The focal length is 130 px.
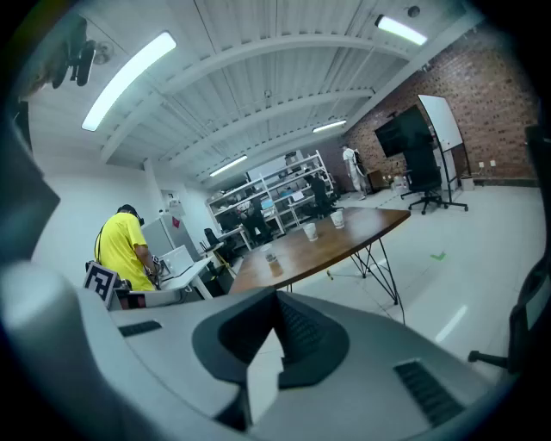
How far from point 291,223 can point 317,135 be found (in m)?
3.228

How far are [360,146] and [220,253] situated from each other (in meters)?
5.599

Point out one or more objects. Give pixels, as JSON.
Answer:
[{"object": "red brick wall", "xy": [499, 113]}, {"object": "black screen", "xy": [400, 133]}, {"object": "white board", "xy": [441, 113]}]

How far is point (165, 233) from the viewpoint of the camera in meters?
1.395

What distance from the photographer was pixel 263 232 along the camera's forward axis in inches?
106.57

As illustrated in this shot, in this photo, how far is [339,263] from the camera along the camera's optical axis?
148.1 cm

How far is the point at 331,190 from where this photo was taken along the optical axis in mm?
3691

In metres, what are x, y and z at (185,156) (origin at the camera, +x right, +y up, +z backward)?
(-1.945, 1.339, -2.340)

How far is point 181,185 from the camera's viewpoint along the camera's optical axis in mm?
2657

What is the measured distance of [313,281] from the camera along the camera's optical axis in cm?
139.2

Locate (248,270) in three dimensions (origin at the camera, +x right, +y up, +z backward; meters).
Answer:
(-0.156, -0.312, -0.723)

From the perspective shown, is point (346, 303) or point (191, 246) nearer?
point (346, 303)

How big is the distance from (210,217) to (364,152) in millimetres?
5554

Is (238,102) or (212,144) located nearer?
(238,102)

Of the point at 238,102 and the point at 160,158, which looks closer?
the point at 238,102

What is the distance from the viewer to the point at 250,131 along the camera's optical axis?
288.4cm

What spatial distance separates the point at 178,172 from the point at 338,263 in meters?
3.842

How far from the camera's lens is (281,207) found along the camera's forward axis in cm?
440.5
